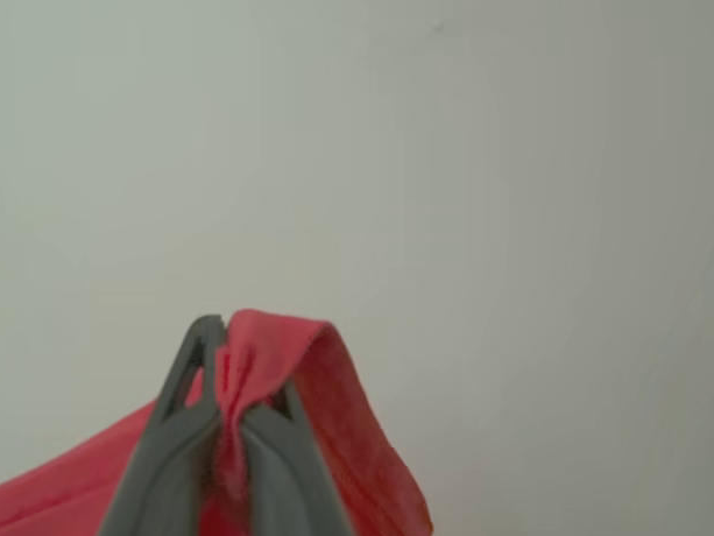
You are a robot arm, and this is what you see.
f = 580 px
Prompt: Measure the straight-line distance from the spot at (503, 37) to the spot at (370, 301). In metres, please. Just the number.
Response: 0.166

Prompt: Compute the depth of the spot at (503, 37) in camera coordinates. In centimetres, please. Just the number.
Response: 33.0

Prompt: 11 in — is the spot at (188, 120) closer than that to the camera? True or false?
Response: false

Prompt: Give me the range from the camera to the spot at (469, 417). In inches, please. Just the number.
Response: 13.1

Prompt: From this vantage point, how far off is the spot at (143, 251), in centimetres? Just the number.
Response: 40.7

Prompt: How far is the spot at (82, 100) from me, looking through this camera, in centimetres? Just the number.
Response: 38.6

